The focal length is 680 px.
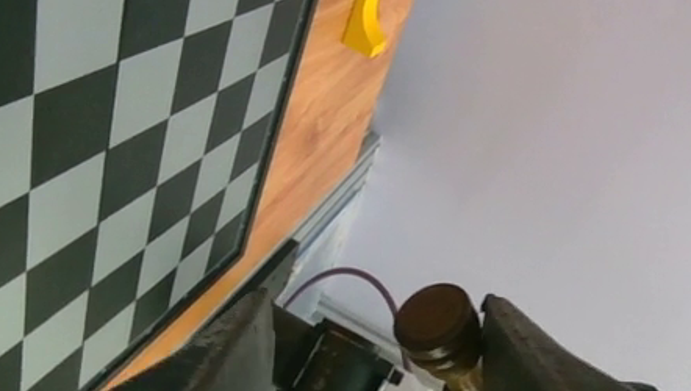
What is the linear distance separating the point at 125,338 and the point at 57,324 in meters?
0.077

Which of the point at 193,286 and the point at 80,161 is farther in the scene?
the point at 193,286

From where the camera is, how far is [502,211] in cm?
79.6

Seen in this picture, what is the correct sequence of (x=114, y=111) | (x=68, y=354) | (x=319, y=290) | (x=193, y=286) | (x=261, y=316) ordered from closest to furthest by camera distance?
(x=261, y=316)
(x=114, y=111)
(x=68, y=354)
(x=193, y=286)
(x=319, y=290)

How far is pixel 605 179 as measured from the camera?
2.369ft

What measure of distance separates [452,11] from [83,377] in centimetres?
53.1

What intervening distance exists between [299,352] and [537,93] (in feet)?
1.213

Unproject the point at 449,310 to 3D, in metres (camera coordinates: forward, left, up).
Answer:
(0.139, -0.022, -0.024)

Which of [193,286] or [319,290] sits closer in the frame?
[193,286]

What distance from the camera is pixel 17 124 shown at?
20.2 centimetres

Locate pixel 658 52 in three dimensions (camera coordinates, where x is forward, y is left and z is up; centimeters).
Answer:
(64.1, -30.3, 13.8)

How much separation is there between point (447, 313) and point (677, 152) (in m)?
0.628

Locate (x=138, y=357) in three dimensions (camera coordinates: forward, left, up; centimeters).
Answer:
(39.8, 12.0, -9.5)

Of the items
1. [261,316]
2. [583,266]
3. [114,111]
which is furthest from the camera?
[583,266]

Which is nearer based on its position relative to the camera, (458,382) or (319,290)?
(458,382)

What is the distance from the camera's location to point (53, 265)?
0.838 ft

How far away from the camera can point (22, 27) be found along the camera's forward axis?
0.611ft

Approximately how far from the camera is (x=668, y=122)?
0.667 m

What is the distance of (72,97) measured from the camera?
0.719ft

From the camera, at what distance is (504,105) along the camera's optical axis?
0.733m

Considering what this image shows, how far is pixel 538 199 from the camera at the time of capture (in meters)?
0.769

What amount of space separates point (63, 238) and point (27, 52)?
8.4 centimetres

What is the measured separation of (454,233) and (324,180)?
0.240 metres
